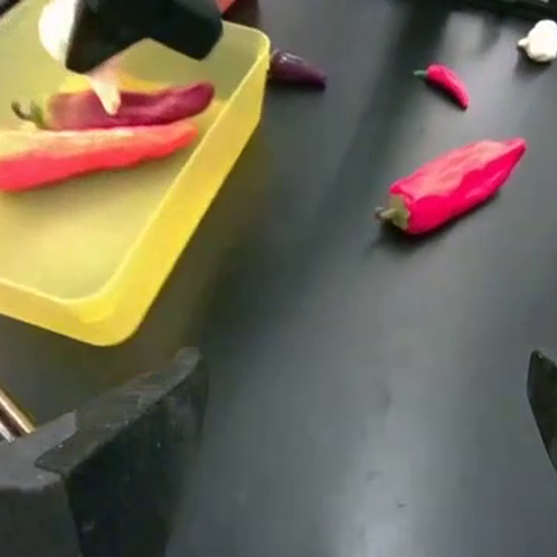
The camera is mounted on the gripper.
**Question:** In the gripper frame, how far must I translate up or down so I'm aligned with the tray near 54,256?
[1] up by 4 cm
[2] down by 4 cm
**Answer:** 2

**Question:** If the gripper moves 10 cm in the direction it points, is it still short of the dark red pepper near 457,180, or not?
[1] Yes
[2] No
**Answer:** 1

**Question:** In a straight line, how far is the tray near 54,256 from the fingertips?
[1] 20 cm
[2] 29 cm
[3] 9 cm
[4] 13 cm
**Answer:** 2

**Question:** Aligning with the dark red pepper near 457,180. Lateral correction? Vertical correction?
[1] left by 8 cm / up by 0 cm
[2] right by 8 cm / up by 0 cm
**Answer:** 2

